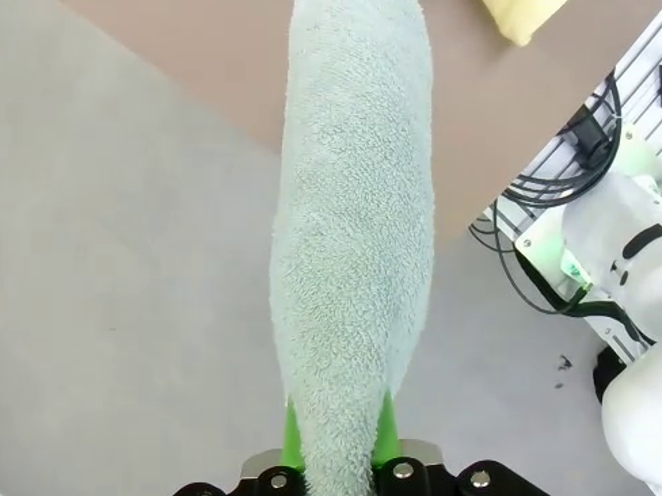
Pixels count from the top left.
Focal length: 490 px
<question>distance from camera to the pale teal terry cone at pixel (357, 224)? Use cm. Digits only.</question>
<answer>14.5</answer>
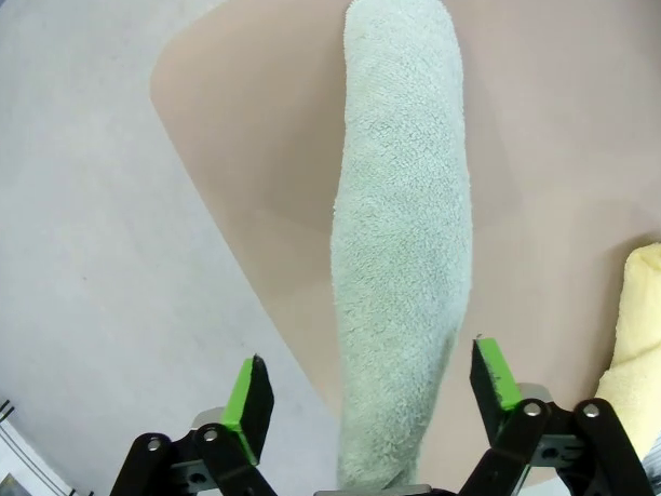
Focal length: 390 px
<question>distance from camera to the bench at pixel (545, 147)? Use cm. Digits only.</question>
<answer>24.1</answer>
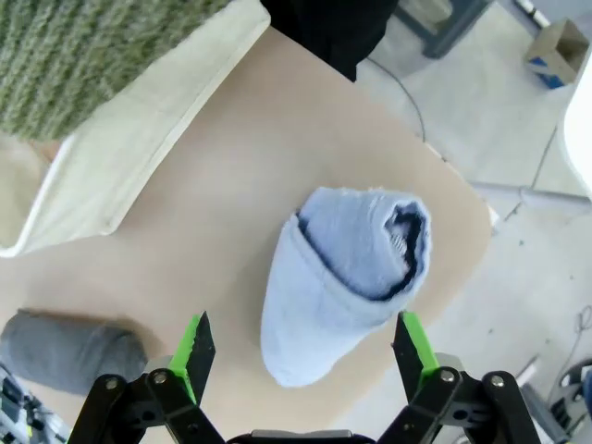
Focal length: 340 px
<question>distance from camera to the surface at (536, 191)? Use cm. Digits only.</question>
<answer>68.2</answer>
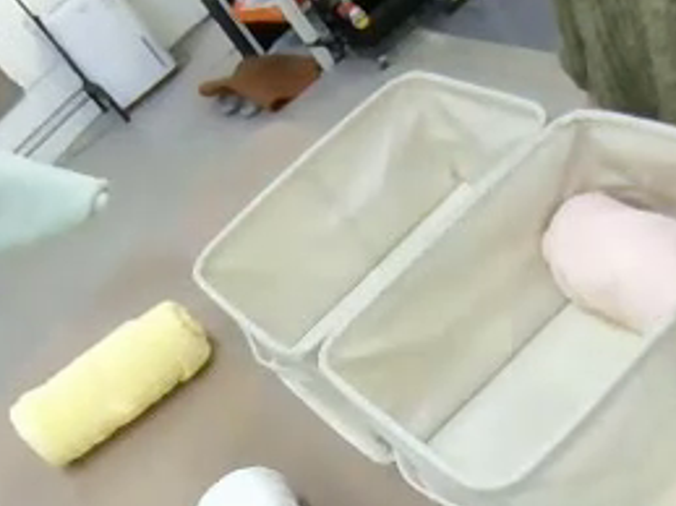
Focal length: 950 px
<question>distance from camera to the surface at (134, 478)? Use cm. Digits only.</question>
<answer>90.4</answer>
